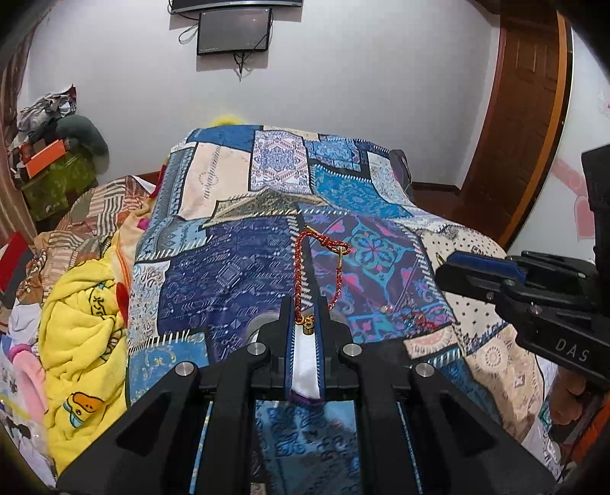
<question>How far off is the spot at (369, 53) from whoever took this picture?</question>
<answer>1.071 m.</answer>
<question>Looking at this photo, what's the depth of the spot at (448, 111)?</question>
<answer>1.427 m.</answer>
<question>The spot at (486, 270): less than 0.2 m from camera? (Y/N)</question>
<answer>Y.</answer>
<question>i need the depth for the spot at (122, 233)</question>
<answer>0.415 m.</answer>
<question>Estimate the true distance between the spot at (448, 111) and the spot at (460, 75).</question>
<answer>0.372 m.</answer>
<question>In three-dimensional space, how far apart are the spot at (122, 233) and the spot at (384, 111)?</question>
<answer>1.646 m.</answer>
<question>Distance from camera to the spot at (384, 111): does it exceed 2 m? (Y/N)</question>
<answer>N.</answer>
